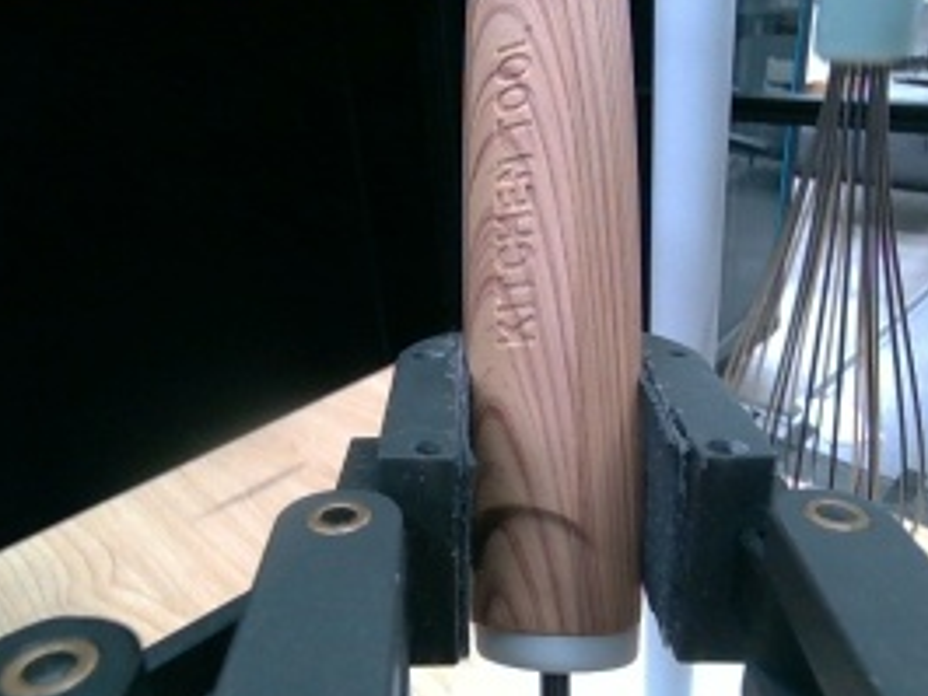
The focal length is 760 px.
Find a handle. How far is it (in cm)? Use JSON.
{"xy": [548, 71], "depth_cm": 9.3}
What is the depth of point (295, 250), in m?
1.33
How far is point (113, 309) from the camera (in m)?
1.14
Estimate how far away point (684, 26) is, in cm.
18.1
